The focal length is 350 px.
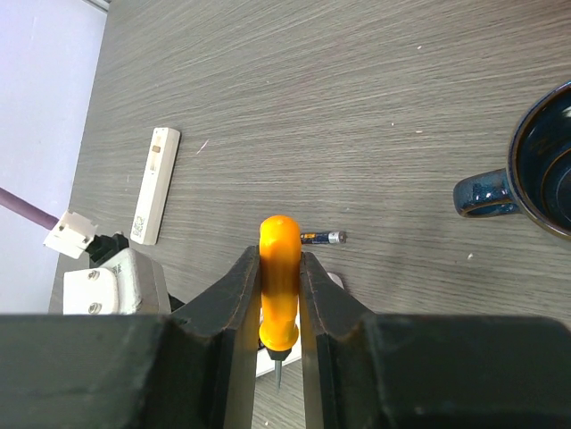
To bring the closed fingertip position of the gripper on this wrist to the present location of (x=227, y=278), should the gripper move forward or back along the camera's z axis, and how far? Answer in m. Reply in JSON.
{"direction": "back", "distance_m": 0.044}

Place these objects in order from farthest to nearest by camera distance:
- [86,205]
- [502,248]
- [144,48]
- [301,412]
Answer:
[86,205]
[144,48]
[301,412]
[502,248]

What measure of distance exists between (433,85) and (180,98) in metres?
0.34

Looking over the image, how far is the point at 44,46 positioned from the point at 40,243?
0.39 m

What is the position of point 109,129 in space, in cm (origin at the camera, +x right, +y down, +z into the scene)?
(-31.0, -14.8, 60.6)

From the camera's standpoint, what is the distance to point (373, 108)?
270mm

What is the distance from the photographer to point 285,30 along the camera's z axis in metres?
0.35

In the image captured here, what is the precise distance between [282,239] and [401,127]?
0.553 feet

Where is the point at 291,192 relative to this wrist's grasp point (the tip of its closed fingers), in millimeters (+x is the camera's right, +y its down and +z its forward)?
(7, -37, 162)

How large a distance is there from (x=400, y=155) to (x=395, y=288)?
9.4cm

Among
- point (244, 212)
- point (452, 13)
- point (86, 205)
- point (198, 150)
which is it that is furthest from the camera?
point (86, 205)

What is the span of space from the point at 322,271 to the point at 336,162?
0.18 metres

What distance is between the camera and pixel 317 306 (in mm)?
85

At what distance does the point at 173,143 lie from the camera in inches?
17.32

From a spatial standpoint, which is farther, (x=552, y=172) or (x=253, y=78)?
(x=253, y=78)

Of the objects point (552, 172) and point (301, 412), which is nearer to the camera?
point (552, 172)

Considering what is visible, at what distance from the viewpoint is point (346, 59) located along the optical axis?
0.961 feet

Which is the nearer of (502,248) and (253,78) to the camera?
(502,248)

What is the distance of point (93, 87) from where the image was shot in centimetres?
69.9

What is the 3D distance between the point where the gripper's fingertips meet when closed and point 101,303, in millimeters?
91

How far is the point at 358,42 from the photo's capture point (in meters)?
0.29

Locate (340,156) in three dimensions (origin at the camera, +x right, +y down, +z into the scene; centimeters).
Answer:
(4.3, -4.6, 28.3)

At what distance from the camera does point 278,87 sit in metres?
0.34

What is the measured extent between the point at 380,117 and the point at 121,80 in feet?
1.70

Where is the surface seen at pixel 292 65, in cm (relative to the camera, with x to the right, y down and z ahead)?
(0.5, -14.2, 33.4)

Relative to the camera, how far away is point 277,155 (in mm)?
329

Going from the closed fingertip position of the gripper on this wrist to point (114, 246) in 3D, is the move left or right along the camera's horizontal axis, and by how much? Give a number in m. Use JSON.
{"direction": "left", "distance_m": 0.088}
